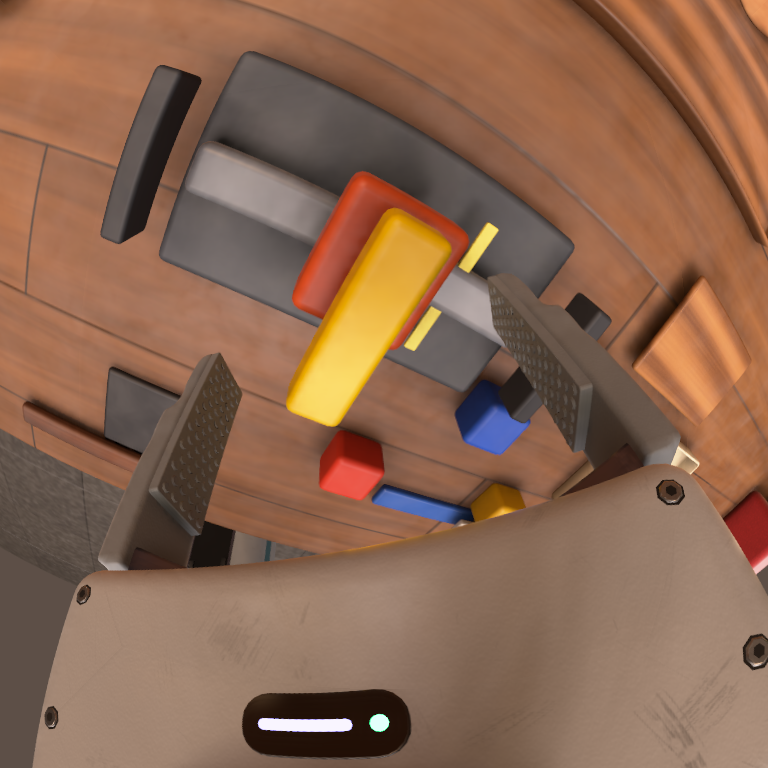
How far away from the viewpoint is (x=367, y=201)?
0.485 feet

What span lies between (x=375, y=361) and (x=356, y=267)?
40 mm

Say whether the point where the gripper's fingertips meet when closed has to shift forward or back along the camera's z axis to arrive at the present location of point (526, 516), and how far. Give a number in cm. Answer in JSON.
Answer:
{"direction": "back", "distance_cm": 9.9}

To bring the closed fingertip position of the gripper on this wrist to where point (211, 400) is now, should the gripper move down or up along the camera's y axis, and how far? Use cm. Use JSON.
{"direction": "down", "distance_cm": 2.3}

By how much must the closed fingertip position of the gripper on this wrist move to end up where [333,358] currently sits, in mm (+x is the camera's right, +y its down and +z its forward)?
(-10, 7, 12)

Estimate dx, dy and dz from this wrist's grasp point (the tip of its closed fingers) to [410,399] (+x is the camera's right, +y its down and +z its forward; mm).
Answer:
(33, 30, 177)

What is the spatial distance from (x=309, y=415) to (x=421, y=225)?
9.5 centimetres

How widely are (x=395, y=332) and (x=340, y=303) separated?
0.025m

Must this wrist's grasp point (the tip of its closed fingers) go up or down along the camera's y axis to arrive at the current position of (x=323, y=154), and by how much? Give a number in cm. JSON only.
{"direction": "up", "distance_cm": 10.8}

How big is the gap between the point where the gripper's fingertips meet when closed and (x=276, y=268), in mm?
107

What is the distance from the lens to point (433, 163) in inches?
7.57

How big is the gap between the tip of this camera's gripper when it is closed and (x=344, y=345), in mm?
11

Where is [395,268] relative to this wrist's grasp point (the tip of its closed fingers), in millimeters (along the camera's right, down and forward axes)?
(15, -25, -8)

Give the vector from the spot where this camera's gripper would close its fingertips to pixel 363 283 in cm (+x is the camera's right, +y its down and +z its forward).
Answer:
(0.3, -2.0, -0.5)

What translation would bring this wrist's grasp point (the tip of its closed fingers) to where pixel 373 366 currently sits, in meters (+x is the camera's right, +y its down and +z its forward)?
(0.006, 0.010, 0.017)

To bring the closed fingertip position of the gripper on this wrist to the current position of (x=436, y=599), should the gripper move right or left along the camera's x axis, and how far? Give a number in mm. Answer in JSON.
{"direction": "right", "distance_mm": 17}

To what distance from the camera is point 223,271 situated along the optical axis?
0.218 meters

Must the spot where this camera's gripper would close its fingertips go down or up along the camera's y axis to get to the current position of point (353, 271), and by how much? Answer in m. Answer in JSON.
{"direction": "up", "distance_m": 0.026}

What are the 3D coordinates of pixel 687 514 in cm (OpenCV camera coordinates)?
(3.8, 1.6, 3.6)

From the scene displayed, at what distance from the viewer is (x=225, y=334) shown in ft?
0.893
